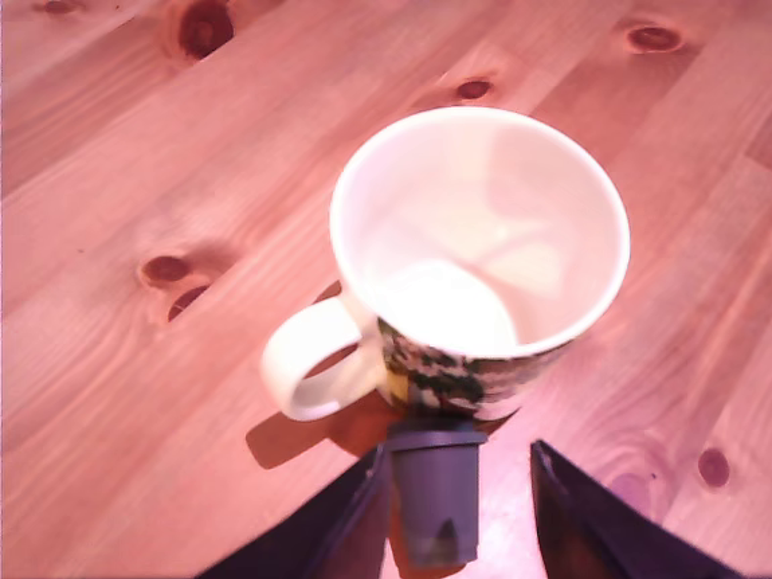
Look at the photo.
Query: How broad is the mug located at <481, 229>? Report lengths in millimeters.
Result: About 69 mm.
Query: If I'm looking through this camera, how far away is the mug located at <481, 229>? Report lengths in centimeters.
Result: About 22.3 cm.
